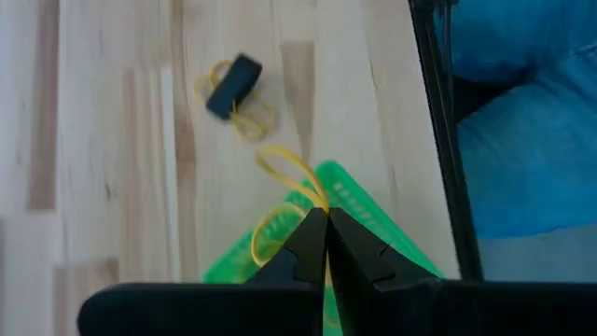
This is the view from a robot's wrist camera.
the surface at column 408, row 184 or the surface at column 546, row 105 nearer to camera
Use a full sentence. Answer: Weighing the surface at column 408, row 184 against the surface at column 546, row 105 for camera distance, the nearer is the surface at column 408, row 184.
between the surface at column 310, row 268 and the surface at column 56, row 284 which is further from camera
Use a full sentence. Answer: Comparing the surface at column 56, row 284 and the surface at column 310, row 268, the more distant object is the surface at column 56, row 284.
Is the surface at column 317, row 49 located more distant from the camera compared to the surface at column 532, row 96? Reply YES or NO. Answer: NO
Camera distance of the surface at column 512, row 177? Report lengths in centimetres. Use a full sentence. Answer: The surface at column 512, row 177 sits 41.0 centimeters from the camera.
How distant is the surface at column 512, row 177 from the surface at column 317, row 49? Report lengths in centimetres. Use a full sentence. Answer: From the surface at column 317, row 49 to the surface at column 512, row 177 it is 33.0 centimeters.
